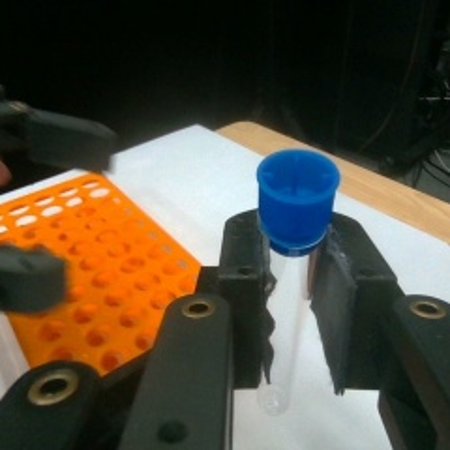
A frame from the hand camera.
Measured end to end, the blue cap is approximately 2.0 cm.
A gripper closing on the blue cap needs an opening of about 1.4 cm.
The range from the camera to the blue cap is 7.8 cm.
